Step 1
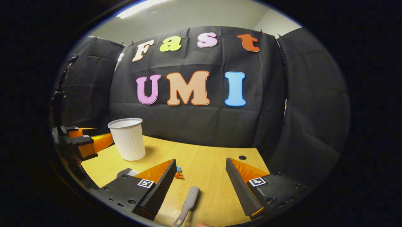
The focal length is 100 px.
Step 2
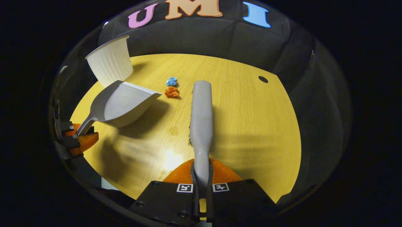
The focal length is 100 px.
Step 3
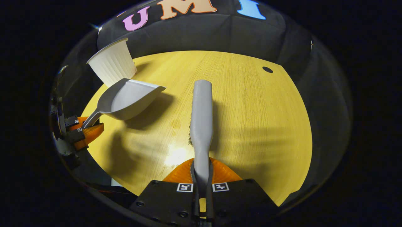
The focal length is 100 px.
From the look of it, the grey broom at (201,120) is 12.6 centimeters from the camera.
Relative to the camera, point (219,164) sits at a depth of 10.8 centimeters.
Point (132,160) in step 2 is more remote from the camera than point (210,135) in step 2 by 5.8 centimeters.
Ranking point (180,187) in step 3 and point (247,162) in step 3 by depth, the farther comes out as point (247,162) in step 3.
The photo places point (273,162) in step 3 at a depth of 14.5 centimeters.
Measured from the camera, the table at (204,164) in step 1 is 51.1 centimeters away.
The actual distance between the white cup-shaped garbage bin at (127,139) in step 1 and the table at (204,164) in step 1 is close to 46.3 centimeters.
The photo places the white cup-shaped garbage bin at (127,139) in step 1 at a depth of 43.3 centimeters.
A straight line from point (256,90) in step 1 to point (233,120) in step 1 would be 33.5 centimeters long.
